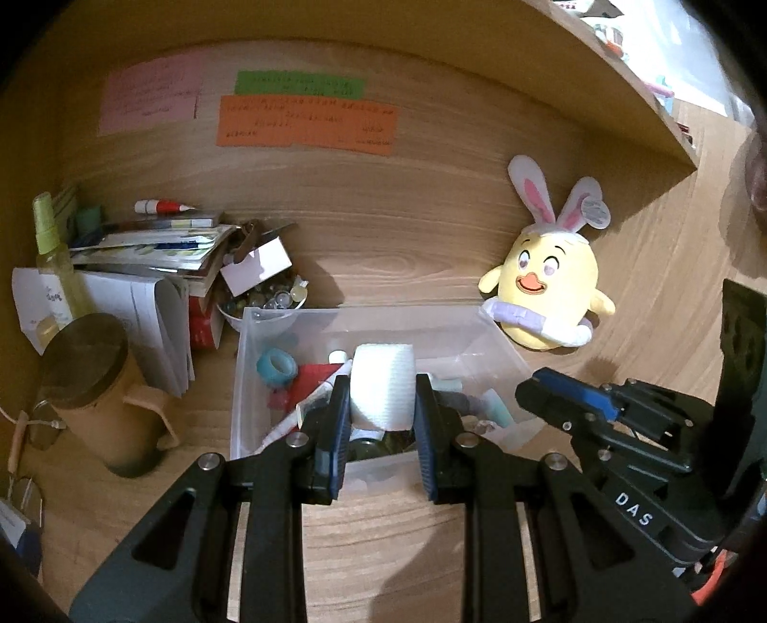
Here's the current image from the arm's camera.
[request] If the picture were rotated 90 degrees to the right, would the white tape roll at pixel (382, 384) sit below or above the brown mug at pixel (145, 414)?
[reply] below
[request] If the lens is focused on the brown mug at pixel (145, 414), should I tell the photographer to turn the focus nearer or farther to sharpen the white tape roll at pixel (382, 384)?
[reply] nearer
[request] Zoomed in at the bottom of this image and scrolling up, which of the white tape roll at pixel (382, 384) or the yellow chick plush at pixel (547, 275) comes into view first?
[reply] the white tape roll
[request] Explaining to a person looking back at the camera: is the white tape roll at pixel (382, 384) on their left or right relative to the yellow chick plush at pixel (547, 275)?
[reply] right
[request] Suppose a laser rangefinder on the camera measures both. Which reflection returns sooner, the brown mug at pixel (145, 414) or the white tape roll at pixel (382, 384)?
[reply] the white tape roll
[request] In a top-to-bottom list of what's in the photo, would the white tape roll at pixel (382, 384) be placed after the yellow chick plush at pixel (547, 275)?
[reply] yes
